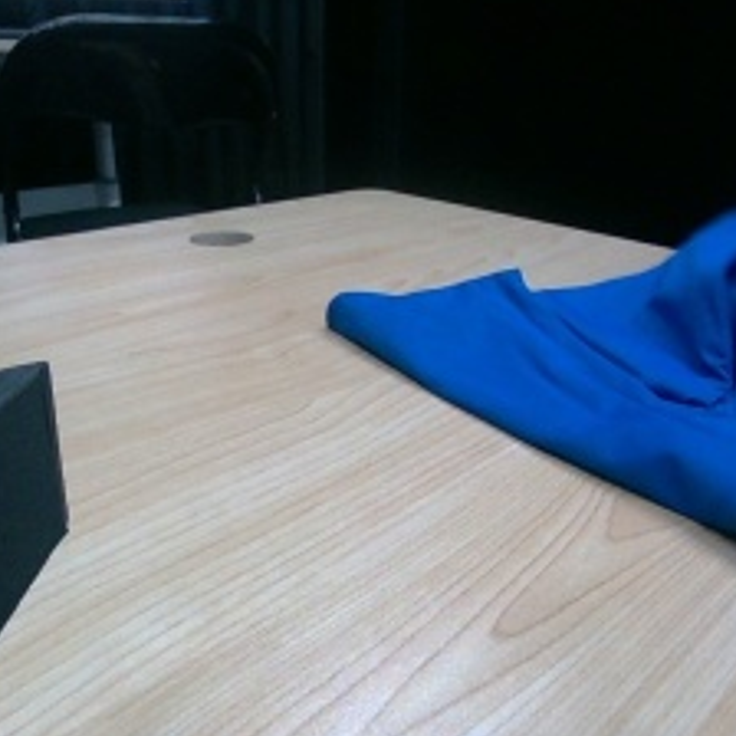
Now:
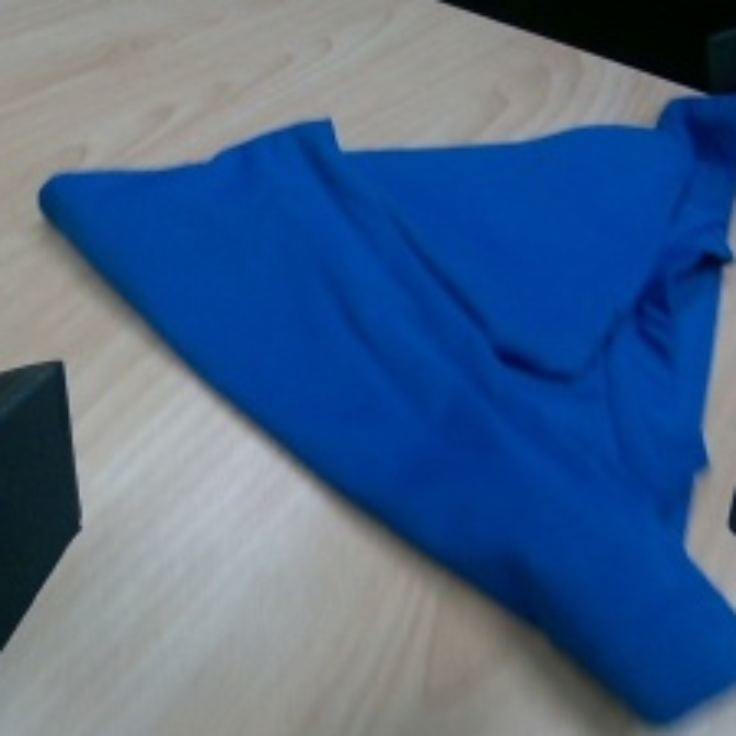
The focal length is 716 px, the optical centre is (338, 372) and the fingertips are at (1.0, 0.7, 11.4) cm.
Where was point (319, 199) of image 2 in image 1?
[513, 311]
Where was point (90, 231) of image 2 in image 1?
[364, 321]
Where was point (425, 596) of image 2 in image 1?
[605, 495]
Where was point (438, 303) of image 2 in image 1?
[603, 363]
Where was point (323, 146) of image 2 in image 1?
[514, 283]
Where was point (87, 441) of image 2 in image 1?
[369, 417]
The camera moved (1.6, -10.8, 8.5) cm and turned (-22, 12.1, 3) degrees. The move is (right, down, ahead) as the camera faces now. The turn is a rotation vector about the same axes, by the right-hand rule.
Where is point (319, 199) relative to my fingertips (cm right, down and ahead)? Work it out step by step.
Match in image 1: (513, 311)
Lens distortion: small
With the camera's turn undone = (513, 311) rotated by (22, -12.1, -3) degrees = (356, 9)
Shift in y = 9 - 199 = -190 px
Pixels from centre = 9 - 372 = -363 px
Depth = (focal length · move down - pixels from centre · move ahead) / shift = (716 · (-10.8) - (-363) · 8.5) / (-190) = (-7732.8 - (-3085.5)) / (-190) = -4647.3 / (-190) = 24.5 cm
Right of the camera = (x - centre x) · depth / focal length = (319 - 338) · 24.5 / 716 = -0.7 cm
Down from the camera = (y - centre y) · depth / focal length = (199 - 372) · 24.5 / 716 = -5.9 cm
Offset = (right, down, depth) - fingertips = (-0.7, -5.9, 24.5) - (1.0, 0.7, 11.4) = (-1.7, -6.6, 13.1) cm
If I closed now, would that point be between the fingertips? no
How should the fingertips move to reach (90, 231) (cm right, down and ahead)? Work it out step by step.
Match in image 1: (364, 321)
Lens distortion: small
With the camera's turn undone = (364, 321) rotated by (22, -12.1, -3) degrees = (193, 20)
Shift in y = 20 - 231 = -211 px
Pixels from centre = 20 - 372 = -352 px
Depth = (focal length · move down - pixels from centre · move ahead) / shift = (716 · (-10.8) - (-352) · 8.5) / (-211) = (-7732.8 - (-2992)) / (-211) = -4740.8 / (-211) = 22.5 cm
Right of the camera = (x - centre x) · depth / focal length = (90 - 338) · 22.5 / 716 = -7.8 cm
Down from the camera = (y - centre y) · depth / focal length = (231 - 372) · 22.5 / 716 = -4.4 cm
Offset = (right, down, depth) - fingertips = (-7.8, -4.4, 22.5) - (1.0, 0.7, 11.4) = (-8.8, -5.1, 11.1) cm
If I closed now, would that point be between the fingertips? no
